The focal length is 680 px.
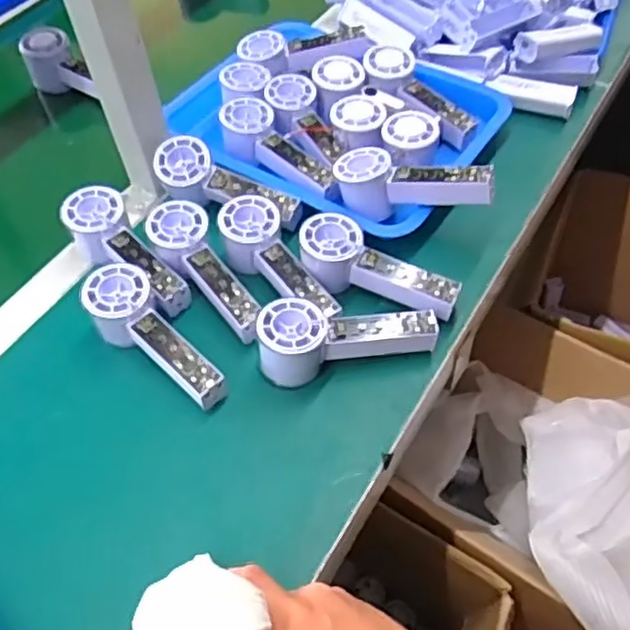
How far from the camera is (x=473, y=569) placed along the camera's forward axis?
79.3cm

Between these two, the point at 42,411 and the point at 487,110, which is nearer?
the point at 42,411

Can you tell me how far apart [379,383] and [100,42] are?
1.261 feet

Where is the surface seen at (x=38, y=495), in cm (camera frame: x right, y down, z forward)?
(-22.1, 14.4, 55.2)

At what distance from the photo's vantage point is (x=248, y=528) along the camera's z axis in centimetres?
52.5

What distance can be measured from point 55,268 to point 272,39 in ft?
1.206

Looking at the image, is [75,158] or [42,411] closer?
[42,411]

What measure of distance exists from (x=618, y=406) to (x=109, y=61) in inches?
30.14

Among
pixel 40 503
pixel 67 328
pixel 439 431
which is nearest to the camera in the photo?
pixel 40 503

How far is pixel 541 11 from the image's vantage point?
808mm

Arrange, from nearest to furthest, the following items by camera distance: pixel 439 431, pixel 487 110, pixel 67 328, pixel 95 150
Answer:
pixel 67 328
pixel 487 110
pixel 95 150
pixel 439 431

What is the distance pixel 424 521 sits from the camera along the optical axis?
0.829 m

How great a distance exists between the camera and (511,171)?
732 mm

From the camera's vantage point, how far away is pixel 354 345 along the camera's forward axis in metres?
0.580

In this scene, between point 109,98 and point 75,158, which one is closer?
point 109,98

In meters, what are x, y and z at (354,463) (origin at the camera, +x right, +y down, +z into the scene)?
(0.031, 0.118, 0.543)

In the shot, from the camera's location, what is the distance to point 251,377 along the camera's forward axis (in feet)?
1.946

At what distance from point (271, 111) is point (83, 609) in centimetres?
50.7

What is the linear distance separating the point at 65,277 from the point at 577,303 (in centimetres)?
109.2

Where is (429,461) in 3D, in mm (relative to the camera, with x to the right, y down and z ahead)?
(167, 213, 992)

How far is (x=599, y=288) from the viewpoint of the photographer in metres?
1.382

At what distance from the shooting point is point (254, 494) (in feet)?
1.771

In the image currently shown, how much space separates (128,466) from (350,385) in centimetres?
19.6
